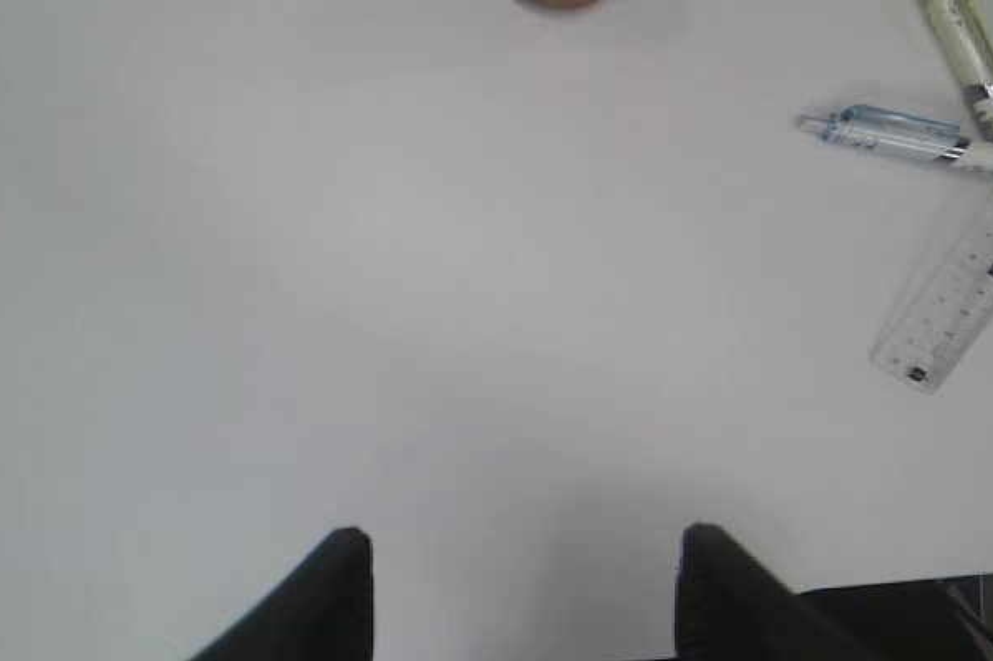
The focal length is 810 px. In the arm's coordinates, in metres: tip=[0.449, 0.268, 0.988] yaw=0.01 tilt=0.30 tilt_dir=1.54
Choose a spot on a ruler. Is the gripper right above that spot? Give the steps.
Ruler: at (927, 340)
Where the gripper would land: (511, 410)
Error right in the picture ≈ 0.172 m
Error up in the picture ≈ 0.031 m
Picture right, in the arm's axes = (cos(yaw), sin(yaw)) = (cos(0.01), sin(0.01)) = (1.000, 0.010)
Picture up, in the arm's axes = (-sin(yaw), cos(yaw)) = (-0.010, 1.000)
Move = error right · picture right + error up · picture up = 0.172 · (1.000, 0.010) + 0.031 · (-0.010, 1.000) = (0.172, 0.033) m
Goal = tip + move = (0.449, 0.268) + (0.172, 0.033) = (0.621, 0.301) m
Length of the move = √(0.172² + 0.033²) = 0.175 m
Lined up (within 0.02 m)? 0.175 ≥ 0.02, so no
